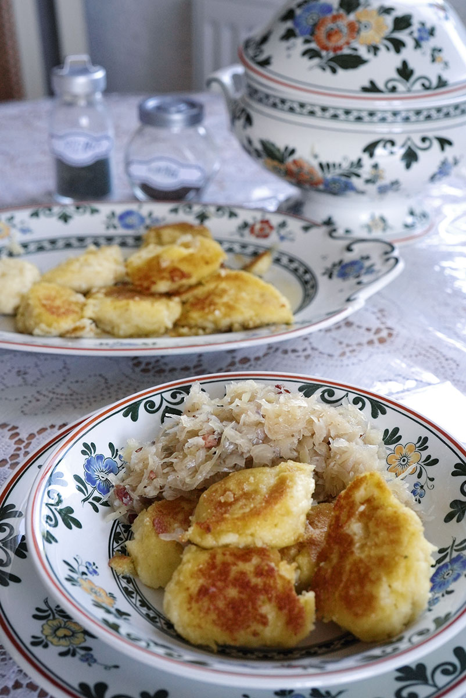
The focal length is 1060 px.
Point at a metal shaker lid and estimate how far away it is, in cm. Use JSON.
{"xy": [170, 111], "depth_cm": 85.4}
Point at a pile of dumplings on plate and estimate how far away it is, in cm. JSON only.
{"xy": [282, 558], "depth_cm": 49.7}
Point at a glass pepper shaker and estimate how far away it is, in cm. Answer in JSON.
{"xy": [80, 132], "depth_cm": 85.5}
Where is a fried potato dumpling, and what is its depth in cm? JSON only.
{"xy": [372, 562], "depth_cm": 47.9}
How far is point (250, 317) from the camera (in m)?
0.681
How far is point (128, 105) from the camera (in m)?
1.100
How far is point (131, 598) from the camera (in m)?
0.498
